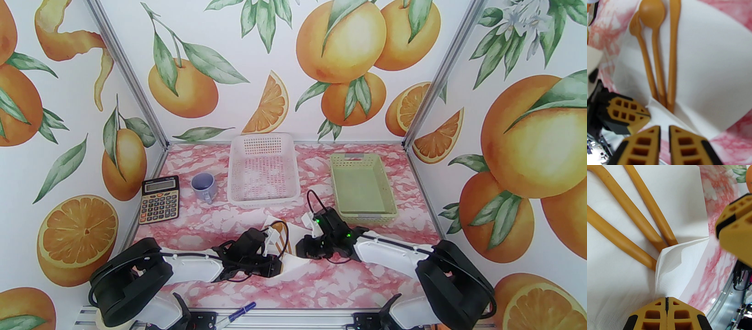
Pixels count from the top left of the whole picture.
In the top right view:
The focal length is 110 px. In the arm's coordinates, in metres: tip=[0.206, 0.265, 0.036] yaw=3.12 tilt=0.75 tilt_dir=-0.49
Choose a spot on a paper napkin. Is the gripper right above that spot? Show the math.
Paper napkin: at (713, 72)
Going straight down, the gripper lands at: (687, 115)
Offset right in the picture: about 0.027 m
Offset up in the picture: about 0.053 m
Picture right, in the arm's axes = (cos(yaw), sin(yaw)) = (cos(3.12), sin(3.12)) = (-1.000, 0.022)
Picture up, in the arm's axes = (-sin(yaw), cos(yaw)) = (-0.022, -1.000)
Move = offset right * picture right + offset up * picture up = 0.027 * (-1.000, 0.022) + 0.053 * (-0.022, -1.000) = (-0.028, -0.052) m
New position = tip + move = (0.206, 0.265) + (-0.028, -0.052) = (0.178, 0.213) m
Length of the move = sqrt((-0.028)^2 + (-0.052)^2) = 0.059 m
Lined up (within 0.02 m)? 0.059 >= 0.02, so no
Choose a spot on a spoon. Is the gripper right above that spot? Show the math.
Spoon: at (653, 17)
Going straight down, the gripper lands at: (687, 115)
Offset right in the picture: about -0.032 m
Offset up in the picture: about 0.112 m
Picture right, in the arm's axes = (cos(yaw), sin(yaw)) = (cos(3.12), sin(3.12)) = (-1.000, 0.022)
Picture up, in the arm's axes = (-sin(yaw), cos(yaw)) = (-0.022, -1.000)
Move = offset right * picture right + offset up * picture up = -0.032 * (-1.000, 0.022) + 0.112 * (-0.022, -1.000) = (0.030, -0.113) m
New position = tip + move = (0.206, 0.265) + (0.030, -0.113) = (0.236, 0.152) m
Length of the move = sqrt(0.030^2 + (-0.113)^2) = 0.117 m
Lined up (within 0.02 m)? 0.117 >= 0.02, so no
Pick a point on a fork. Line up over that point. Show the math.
Fork: at (644, 48)
Going straight down, the gripper lands at: (687, 115)
Offset right in the picture: about -0.060 m
Offset up in the picture: about 0.080 m
Picture right, in the arm's axes = (cos(yaw), sin(yaw)) = (cos(3.12), sin(3.12)) = (-1.000, 0.022)
Picture up, in the arm's axes = (-sin(yaw), cos(yaw)) = (-0.022, -1.000)
Move = offset right * picture right + offset up * picture up = -0.060 * (-1.000, 0.022) + 0.080 * (-0.022, -1.000) = (0.058, -0.081) m
New position = tip + move = (0.206, 0.265) + (0.058, -0.081) = (0.264, 0.184) m
Length of the move = sqrt(0.058^2 + (-0.081)^2) = 0.100 m
Lined up to begin with (within 0.02 m)? 0.100 >= 0.02, so no
